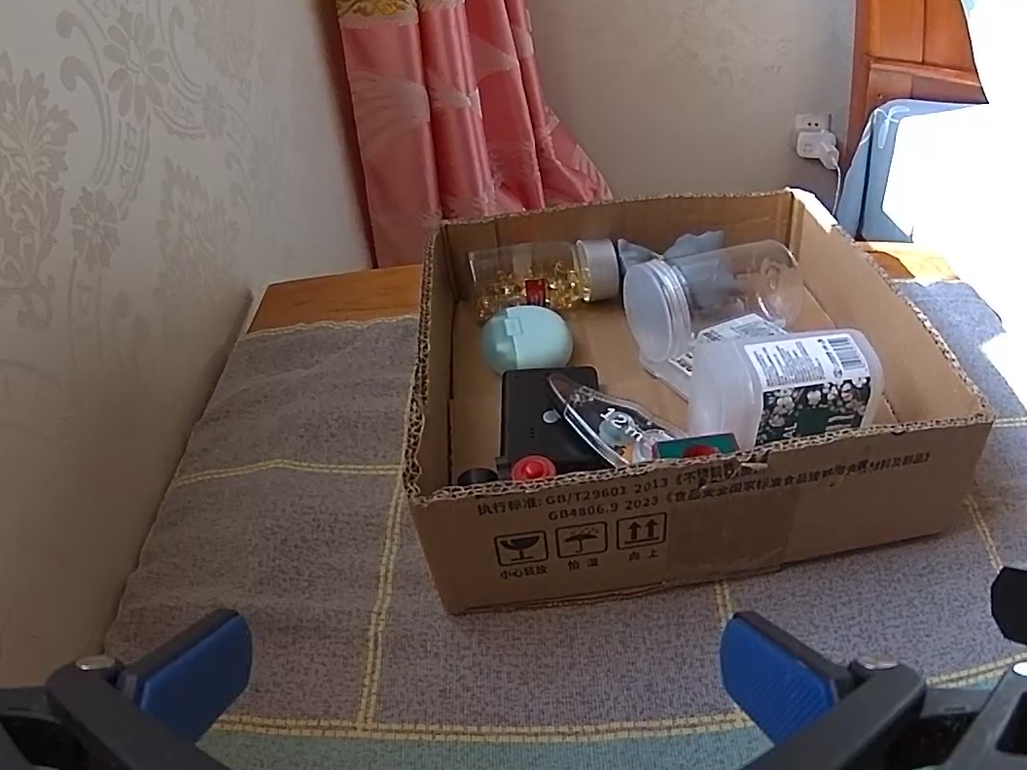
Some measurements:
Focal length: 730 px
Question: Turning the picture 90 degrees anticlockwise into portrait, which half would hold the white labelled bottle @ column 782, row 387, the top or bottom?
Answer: Top

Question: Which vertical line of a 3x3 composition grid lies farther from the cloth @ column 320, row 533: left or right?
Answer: Right

